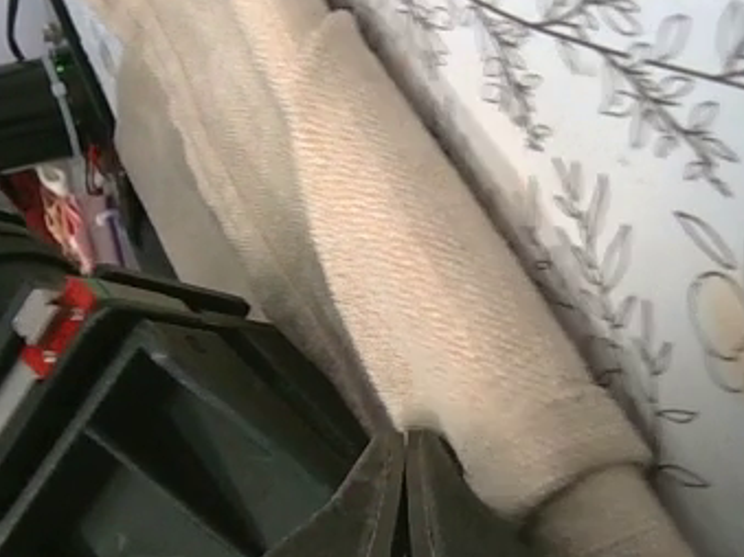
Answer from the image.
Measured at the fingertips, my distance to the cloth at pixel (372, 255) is 3.8 cm.
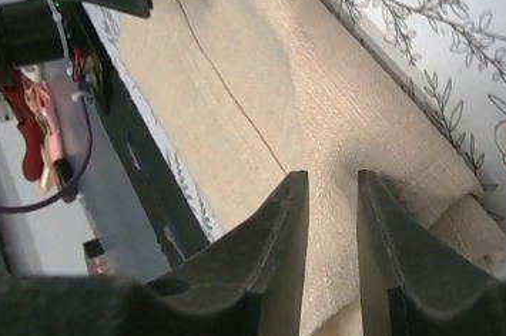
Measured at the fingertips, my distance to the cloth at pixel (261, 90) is 8.1 cm.
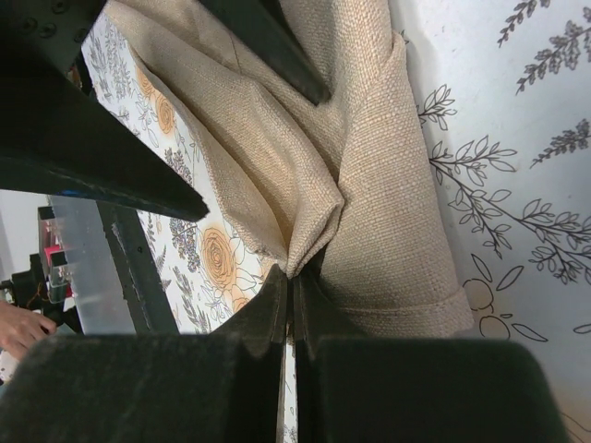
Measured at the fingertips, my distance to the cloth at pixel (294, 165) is 4.8 cm.
